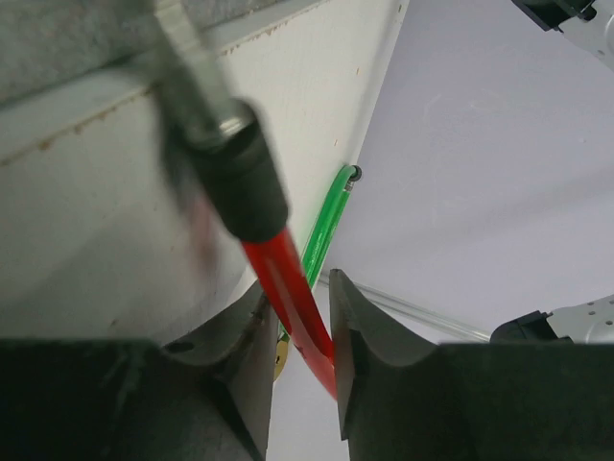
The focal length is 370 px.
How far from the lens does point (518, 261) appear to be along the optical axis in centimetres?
79.3

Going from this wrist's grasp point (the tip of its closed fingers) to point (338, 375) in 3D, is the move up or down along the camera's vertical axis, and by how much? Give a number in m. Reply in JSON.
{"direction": "down", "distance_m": 0.026}

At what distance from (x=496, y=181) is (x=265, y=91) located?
0.703 m

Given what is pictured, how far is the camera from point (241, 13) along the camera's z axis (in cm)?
9.0

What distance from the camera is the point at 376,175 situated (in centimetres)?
77.9

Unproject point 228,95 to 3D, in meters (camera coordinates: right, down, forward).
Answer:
(-0.014, -0.024, 0.064)

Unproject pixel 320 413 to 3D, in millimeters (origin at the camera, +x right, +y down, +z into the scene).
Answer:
(25, 364, 752)

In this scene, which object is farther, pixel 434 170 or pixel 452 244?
pixel 452 244

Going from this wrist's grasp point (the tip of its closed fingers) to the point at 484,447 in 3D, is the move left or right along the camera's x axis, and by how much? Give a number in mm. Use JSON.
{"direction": "right", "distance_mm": 16}

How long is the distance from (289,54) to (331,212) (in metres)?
0.248

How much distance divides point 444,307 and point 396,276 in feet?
0.491

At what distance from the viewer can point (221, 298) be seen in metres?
0.144

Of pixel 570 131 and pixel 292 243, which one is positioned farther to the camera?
pixel 570 131

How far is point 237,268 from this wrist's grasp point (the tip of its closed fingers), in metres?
0.028

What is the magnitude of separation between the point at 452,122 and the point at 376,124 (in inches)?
5.38

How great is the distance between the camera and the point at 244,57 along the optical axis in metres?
0.088

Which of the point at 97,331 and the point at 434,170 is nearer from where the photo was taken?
the point at 97,331

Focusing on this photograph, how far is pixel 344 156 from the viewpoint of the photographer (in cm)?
41.8

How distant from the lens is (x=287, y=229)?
3.32 inches

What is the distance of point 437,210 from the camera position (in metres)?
0.782

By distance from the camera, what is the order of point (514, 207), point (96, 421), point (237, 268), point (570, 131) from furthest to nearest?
1. point (514, 207)
2. point (570, 131)
3. point (237, 268)
4. point (96, 421)

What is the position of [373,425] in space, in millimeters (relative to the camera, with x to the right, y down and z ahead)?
(12, 34, 66)

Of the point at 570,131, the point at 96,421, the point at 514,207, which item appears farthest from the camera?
the point at 514,207

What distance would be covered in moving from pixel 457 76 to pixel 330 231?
0.438 metres

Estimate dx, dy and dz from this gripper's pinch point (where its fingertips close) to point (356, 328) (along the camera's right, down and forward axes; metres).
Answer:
(0.013, 0.005, -0.063)

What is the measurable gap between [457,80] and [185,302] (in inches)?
25.73

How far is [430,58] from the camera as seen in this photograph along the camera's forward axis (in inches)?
24.35
